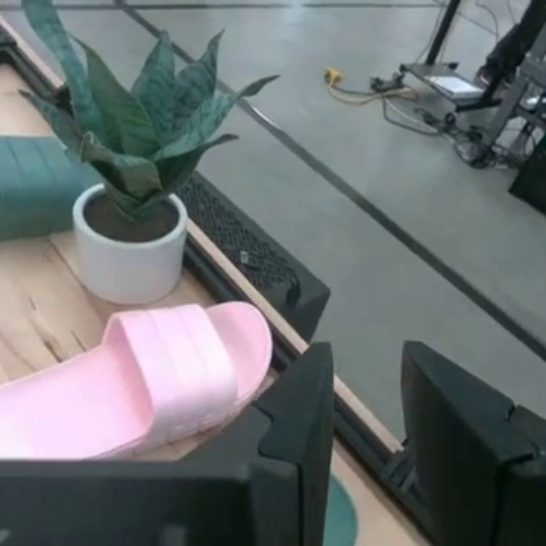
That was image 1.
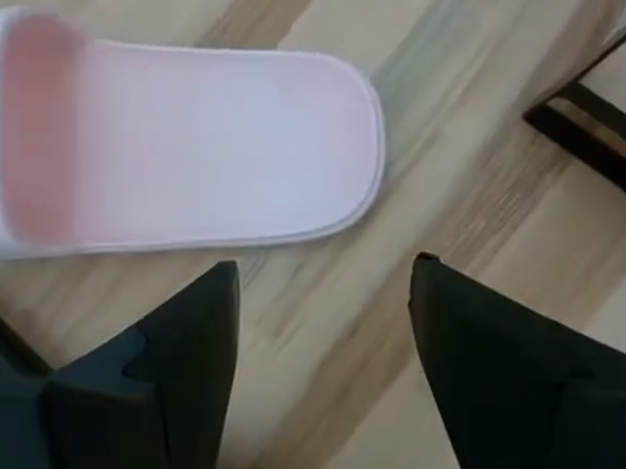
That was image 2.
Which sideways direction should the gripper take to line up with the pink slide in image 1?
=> Left.
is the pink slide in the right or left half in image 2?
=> Left.
